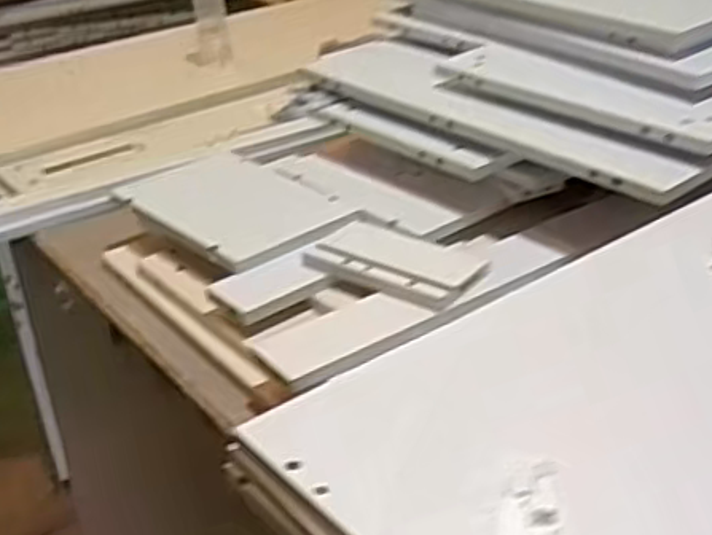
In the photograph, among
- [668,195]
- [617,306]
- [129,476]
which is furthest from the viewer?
[129,476]

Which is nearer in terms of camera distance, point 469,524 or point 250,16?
point 469,524

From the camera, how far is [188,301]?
43.65 inches

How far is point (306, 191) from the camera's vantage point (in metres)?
1.228

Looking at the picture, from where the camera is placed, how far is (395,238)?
43.89 inches

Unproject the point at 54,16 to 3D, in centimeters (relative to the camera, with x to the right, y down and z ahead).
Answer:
(-87.1, -72.7, 276.0)

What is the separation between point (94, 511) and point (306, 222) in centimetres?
80.5

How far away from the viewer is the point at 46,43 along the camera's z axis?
108.39 inches

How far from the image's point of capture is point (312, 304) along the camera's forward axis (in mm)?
1061

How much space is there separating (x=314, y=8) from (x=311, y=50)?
7.9cm

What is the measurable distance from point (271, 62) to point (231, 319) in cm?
92.3

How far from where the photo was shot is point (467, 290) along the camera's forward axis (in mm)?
1017

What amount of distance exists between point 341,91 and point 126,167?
1.401ft

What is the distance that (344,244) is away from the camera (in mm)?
1102

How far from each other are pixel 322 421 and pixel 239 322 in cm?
39.4

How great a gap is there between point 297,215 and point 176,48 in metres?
0.918

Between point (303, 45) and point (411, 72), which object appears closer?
point (411, 72)

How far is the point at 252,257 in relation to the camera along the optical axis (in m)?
1.097

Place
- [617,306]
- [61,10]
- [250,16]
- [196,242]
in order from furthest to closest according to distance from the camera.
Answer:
[61,10], [250,16], [196,242], [617,306]

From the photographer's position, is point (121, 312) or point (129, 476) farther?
point (129, 476)

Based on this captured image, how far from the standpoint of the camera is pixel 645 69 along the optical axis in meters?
1.138

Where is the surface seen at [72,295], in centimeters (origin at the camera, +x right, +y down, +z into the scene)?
(-36.9, 3.6, 124.0)

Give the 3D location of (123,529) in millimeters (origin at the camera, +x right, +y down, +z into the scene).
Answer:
(-406, 459, 1664)
